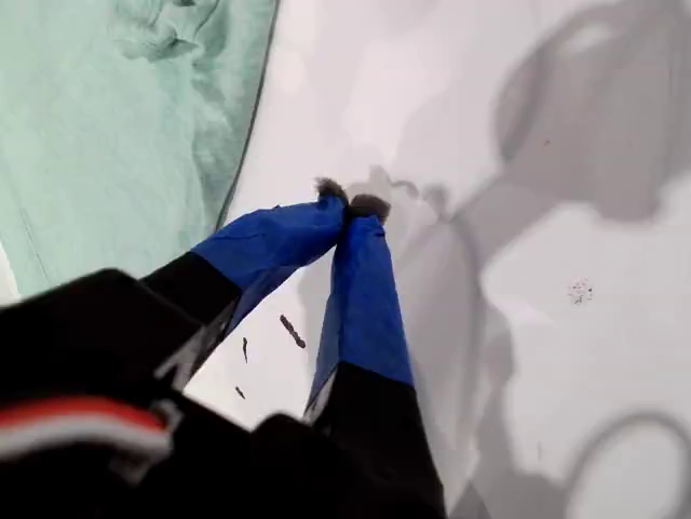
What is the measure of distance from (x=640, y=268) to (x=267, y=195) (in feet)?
0.45

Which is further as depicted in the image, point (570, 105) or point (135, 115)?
point (135, 115)

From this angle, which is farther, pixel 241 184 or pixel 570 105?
pixel 241 184

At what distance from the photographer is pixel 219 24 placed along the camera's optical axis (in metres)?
0.21

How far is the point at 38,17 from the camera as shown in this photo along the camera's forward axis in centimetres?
29.9

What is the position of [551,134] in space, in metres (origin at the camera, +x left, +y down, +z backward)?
(-0.060, -0.036, -0.152)

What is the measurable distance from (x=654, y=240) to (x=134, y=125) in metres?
0.23

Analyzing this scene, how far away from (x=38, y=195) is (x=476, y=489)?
303 millimetres

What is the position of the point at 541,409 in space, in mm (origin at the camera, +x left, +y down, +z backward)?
(-62, 47, -167)

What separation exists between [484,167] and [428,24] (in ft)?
0.16

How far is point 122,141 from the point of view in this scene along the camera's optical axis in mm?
270

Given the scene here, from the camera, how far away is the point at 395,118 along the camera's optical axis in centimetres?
17.9

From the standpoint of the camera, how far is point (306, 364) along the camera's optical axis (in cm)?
22.2

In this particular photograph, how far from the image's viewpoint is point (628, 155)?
0.466 ft

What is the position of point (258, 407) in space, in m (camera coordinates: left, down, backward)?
(0.039, 0.068, -0.245)

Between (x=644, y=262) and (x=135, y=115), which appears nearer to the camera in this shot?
(x=644, y=262)

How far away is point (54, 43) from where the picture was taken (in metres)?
0.29

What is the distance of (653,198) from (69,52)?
0.939 ft

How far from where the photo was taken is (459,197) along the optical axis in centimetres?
17.1

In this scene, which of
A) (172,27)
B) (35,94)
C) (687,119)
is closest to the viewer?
(687,119)

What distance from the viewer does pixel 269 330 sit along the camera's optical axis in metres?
0.23

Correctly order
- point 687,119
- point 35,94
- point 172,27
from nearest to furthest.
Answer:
point 687,119 → point 172,27 → point 35,94

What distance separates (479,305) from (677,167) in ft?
0.22
